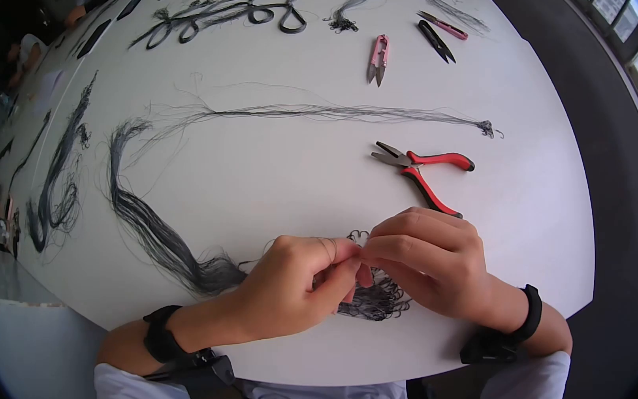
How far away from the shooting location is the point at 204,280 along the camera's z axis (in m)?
0.22

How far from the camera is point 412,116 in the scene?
26.3 centimetres

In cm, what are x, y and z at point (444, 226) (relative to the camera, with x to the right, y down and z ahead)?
(8.0, 1.8, 14.0)

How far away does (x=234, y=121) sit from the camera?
265mm

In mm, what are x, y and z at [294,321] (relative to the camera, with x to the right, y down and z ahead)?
(-15, 78, 142)

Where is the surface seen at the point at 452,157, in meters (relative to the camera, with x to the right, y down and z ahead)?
(0.148, -0.045, 0.238)

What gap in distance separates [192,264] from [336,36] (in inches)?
14.02

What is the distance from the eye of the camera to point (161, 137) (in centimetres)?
26.2

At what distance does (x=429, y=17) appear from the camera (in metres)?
0.32

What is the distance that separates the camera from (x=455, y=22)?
316 mm

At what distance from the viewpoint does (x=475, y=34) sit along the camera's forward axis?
12.21 inches

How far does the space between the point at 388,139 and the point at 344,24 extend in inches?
8.43

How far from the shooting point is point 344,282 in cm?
15.4

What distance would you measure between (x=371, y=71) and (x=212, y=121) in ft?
0.70

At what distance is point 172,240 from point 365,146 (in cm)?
23.6

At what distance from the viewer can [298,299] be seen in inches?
5.66

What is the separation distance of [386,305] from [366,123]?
0.19 metres
